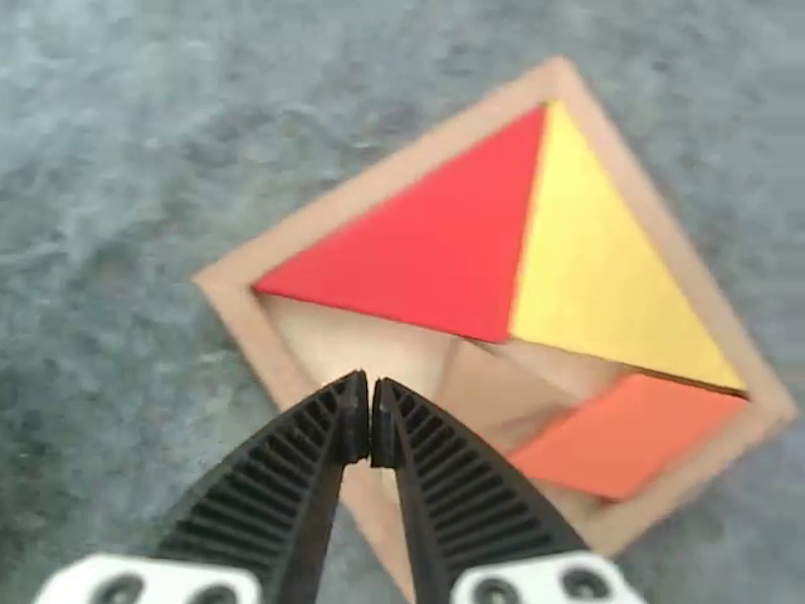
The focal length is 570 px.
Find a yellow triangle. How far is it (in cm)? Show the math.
Location: (599, 295)
Edge pixels: (511, 333), (649, 244)
Size in pixels = √((649 − 511)² + (333 − 244)²) = 164 px
True size ≈ 4.8 cm
Distance from the camera = focal length × true size ÷ size in pixels = 570 × 4.8 ÷ 164 = 16.7 cm
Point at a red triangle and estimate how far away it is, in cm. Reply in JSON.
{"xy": [429, 258], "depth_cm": 15.6}
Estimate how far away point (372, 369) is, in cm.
16.1
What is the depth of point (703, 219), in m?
0.176
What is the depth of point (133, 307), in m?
0.157
